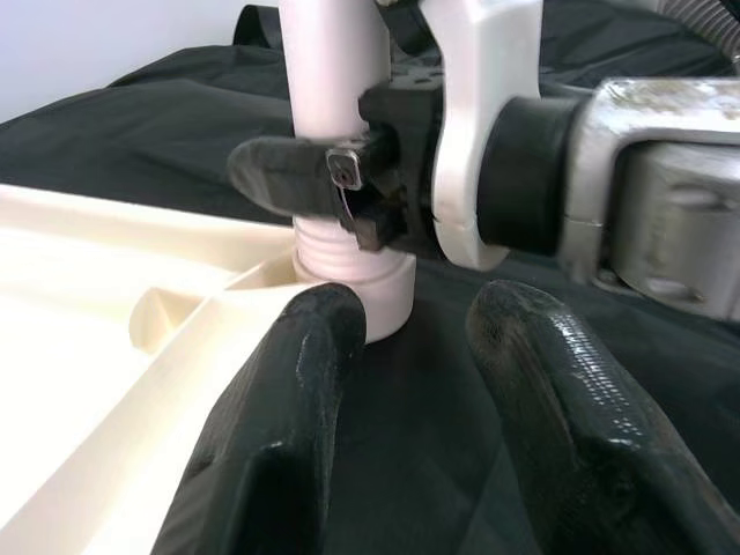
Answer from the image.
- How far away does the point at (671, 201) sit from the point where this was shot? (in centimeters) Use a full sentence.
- The range from the camera to the point at (671, 201) is 9.9 centimeters.
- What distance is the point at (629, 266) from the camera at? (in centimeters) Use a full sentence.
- The point at (629, 266) has a depth from the camera of 11.4 centimeters.
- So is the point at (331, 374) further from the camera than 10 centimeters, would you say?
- no
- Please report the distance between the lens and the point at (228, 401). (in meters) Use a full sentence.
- The point at (228, 401) lies at roughly 0.065 meters from the camera.
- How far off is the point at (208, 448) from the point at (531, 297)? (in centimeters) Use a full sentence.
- The real-world distance between the point at (531, 297) and the point at (208, 448) is approximately 5.4 centimeters.
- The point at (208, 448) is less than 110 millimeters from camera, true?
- yes
